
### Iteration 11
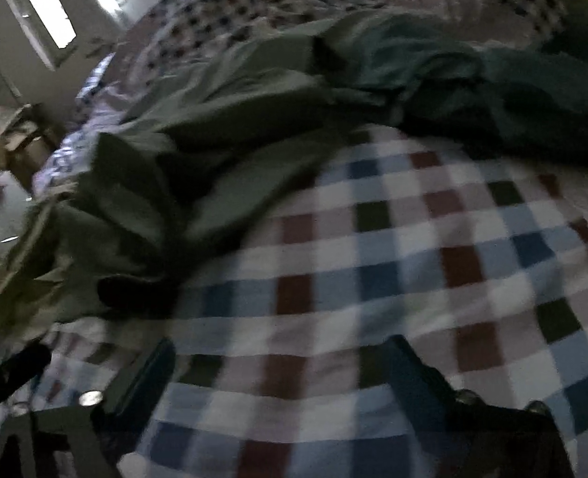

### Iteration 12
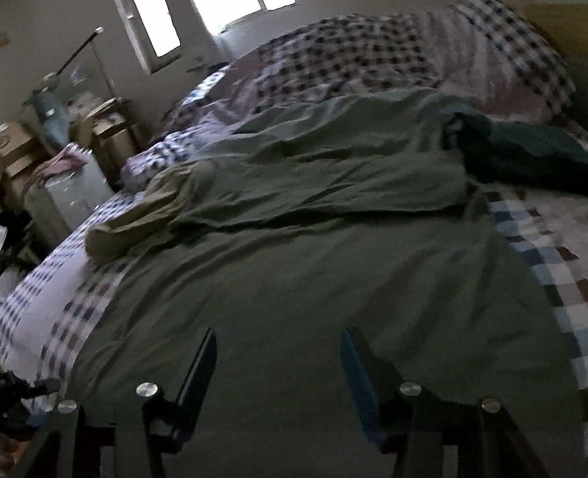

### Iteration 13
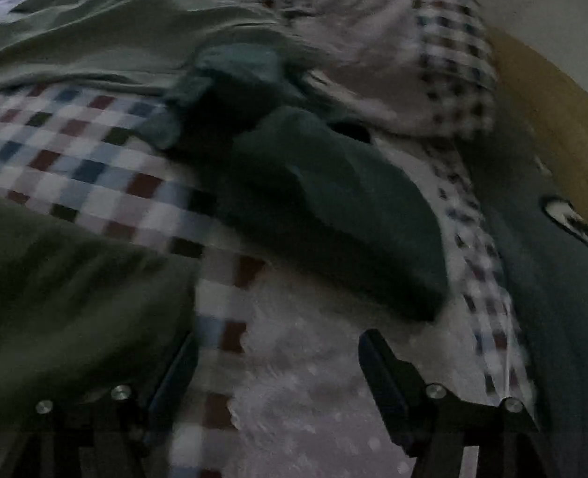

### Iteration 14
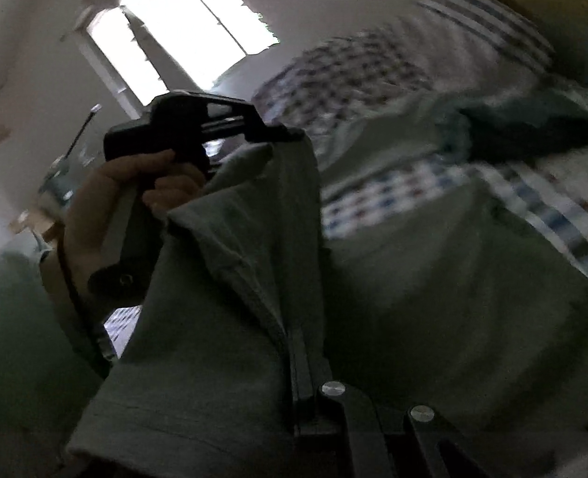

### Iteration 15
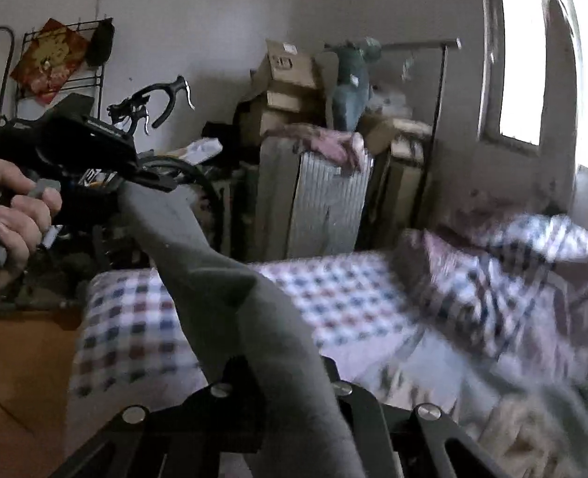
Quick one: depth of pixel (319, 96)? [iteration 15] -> 1401 millimetres
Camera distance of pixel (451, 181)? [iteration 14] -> 368 millimetres
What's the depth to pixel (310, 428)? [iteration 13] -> 142 millimetres
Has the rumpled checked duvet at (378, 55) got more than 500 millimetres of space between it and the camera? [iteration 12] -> yep
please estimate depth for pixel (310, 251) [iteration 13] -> 187 millimetres
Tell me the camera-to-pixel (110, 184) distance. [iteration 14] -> 162 millimetres
